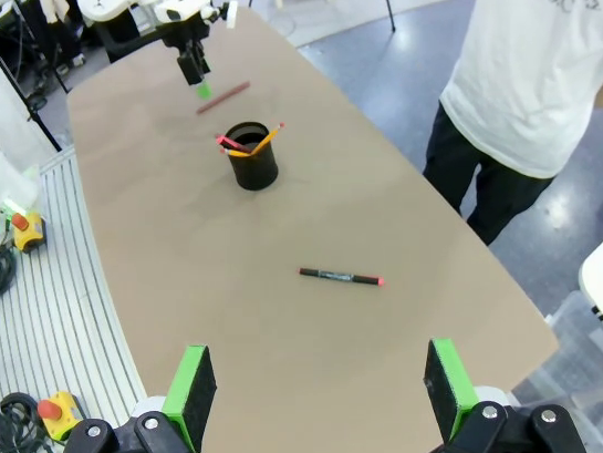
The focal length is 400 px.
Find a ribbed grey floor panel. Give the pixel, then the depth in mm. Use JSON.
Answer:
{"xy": [81, 329], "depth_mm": 781}

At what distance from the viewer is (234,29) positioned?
1.03 m

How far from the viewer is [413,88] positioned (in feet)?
7.03

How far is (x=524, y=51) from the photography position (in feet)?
2.04

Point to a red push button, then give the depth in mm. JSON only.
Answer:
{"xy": [45, 411], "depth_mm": 589}

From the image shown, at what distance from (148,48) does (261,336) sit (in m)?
0.92

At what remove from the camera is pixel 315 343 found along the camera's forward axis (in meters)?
0.58

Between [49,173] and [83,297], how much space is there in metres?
0.47

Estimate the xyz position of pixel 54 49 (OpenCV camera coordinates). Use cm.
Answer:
(-190.4, -137.0, 246.5)

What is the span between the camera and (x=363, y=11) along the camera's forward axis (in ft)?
8.55

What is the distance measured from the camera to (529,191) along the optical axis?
905mm

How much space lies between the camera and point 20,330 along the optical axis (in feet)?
2.58

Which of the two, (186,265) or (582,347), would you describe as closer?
(186,265)

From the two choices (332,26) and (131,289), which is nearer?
(131,289)

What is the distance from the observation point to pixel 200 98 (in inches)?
35.08

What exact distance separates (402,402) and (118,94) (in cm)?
96.8

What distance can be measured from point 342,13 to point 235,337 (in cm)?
266.6

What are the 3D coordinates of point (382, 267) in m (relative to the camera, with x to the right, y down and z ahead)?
(0.129, 0.065, 0.633)

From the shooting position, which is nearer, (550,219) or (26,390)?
(26,390)
